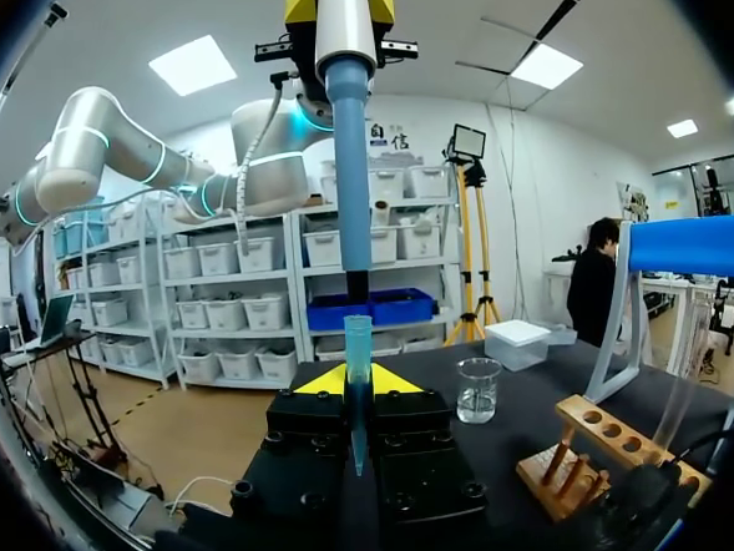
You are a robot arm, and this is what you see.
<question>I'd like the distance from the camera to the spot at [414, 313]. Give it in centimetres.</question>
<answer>173.4 centimetres</answer>
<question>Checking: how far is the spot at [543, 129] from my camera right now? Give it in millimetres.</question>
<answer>2308 millimetres</answer>
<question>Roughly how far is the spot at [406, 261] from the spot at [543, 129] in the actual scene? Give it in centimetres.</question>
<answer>260.7 centimetres</answer>
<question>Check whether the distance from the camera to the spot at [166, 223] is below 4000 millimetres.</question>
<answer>yes</answer>
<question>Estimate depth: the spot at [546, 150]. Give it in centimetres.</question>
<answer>232.3 centimetres</answer>
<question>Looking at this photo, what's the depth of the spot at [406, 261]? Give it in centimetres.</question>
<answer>175.7 centimetres</answer>
